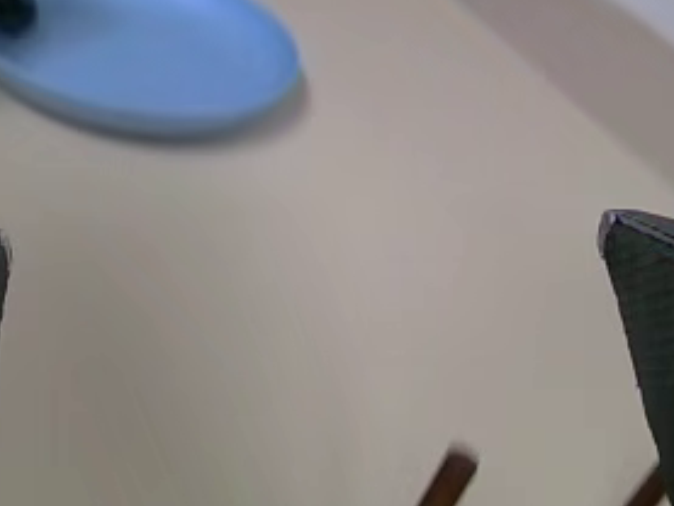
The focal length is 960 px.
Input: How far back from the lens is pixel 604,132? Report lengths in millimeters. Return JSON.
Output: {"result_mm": 631}
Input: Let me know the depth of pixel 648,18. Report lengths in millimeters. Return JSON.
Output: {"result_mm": 838}
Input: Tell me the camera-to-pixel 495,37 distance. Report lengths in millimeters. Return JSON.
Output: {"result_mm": 709}
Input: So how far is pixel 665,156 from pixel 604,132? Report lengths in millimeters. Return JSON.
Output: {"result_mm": 43}
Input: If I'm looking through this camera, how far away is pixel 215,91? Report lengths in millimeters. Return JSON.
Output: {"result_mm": 503}
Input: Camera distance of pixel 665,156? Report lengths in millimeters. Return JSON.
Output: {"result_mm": 639}
